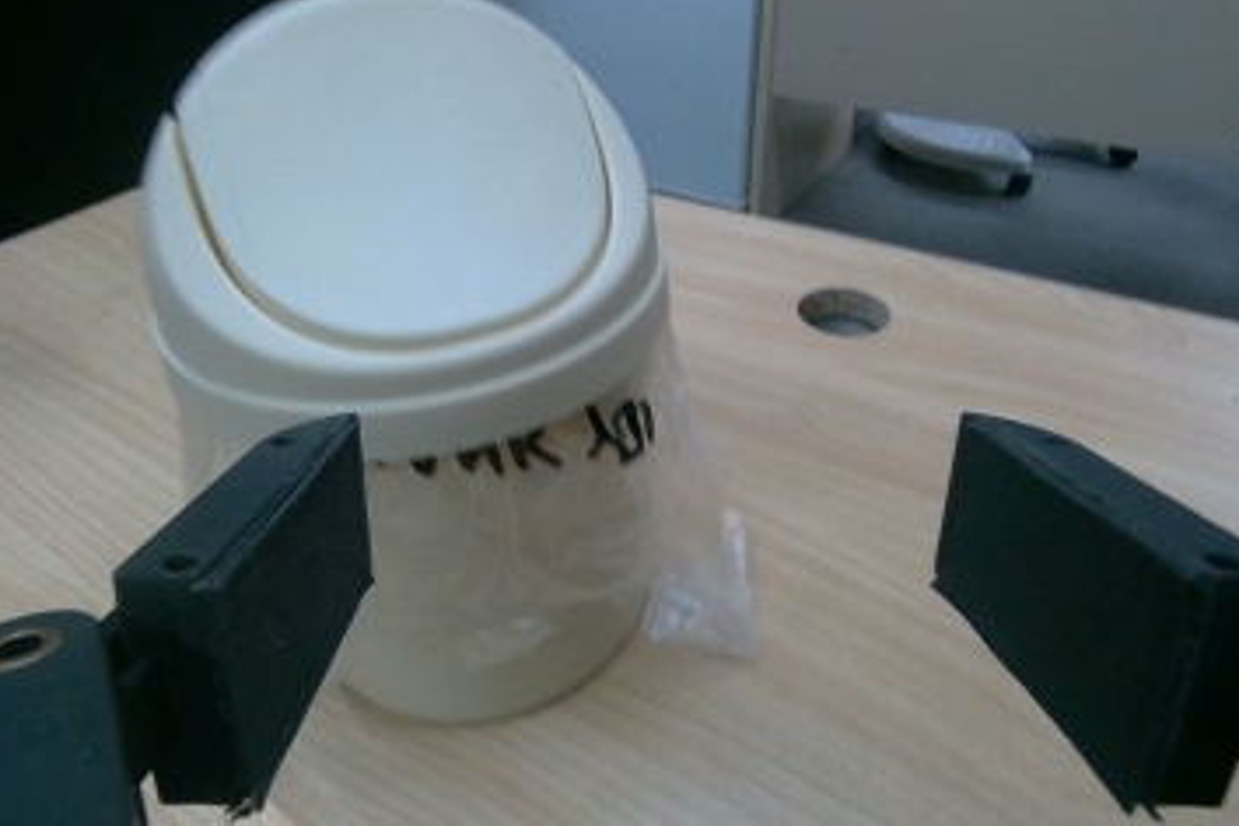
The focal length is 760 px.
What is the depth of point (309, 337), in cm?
15.6
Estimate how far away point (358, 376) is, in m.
0.154
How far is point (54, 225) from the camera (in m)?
0.560
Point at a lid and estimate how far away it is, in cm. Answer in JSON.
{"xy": [404, 253], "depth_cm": 16.2}
